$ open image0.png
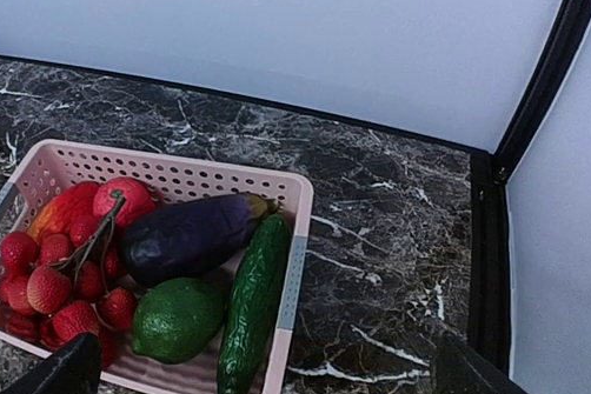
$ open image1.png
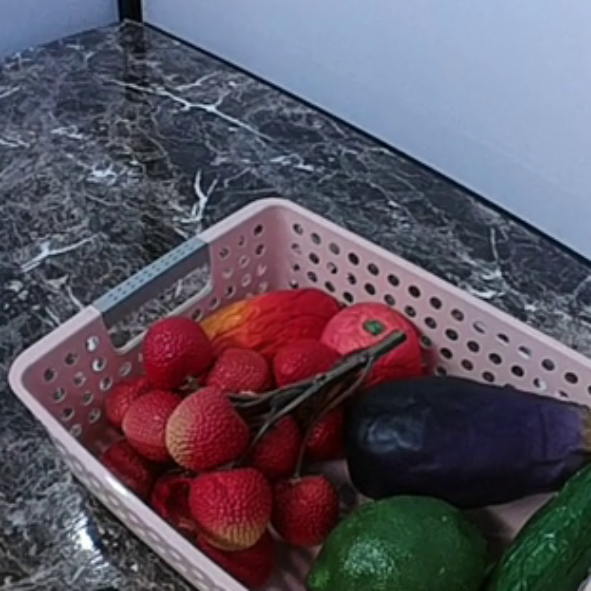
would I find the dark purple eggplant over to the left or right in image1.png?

right

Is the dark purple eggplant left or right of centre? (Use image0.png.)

left

